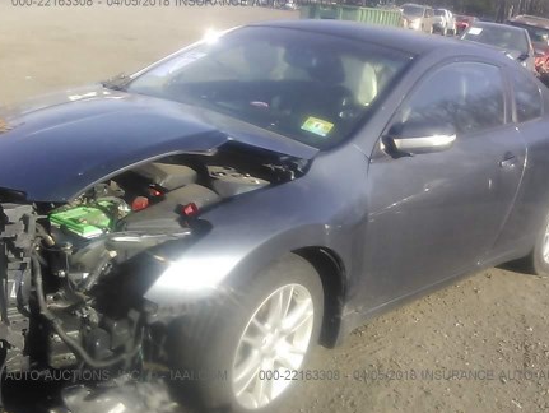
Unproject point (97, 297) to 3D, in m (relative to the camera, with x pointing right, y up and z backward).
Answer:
(-0.72, -0.37, -2.89)

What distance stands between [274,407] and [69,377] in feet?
3.06

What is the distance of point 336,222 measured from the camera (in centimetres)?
325

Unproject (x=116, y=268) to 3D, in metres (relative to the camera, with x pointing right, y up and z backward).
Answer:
(-0.65, -0.25, -2.92)

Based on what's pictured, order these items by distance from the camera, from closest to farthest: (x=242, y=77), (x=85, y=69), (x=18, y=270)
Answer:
1. (x=18, y=270)
2. (x=242, y=77)
3. (x=85, y=69)

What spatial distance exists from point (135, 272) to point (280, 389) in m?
0.91

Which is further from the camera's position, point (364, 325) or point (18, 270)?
point (364, 325)

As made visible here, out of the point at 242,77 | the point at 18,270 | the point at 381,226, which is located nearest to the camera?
the point at 18,270

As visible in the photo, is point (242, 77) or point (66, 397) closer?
point (66, 397)

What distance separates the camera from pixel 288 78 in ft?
13.3

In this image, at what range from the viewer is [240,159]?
3.37 m

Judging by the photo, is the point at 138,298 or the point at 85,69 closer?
the point at 138,298

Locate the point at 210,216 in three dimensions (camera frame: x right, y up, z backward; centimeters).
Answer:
(-26, -4, -294)

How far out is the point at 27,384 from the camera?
3185 millimetres

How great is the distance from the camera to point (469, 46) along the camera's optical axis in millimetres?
4405

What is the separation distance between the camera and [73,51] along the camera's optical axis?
50.2 feet

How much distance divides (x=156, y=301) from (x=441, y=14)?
34.7 metres

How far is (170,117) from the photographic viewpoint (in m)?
3.48

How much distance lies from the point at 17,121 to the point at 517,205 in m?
2.98

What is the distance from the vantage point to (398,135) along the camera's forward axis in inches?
140

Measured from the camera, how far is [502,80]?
4.55 m

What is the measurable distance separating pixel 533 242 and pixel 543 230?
0.13 metres

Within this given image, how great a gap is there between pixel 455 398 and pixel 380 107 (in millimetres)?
1499
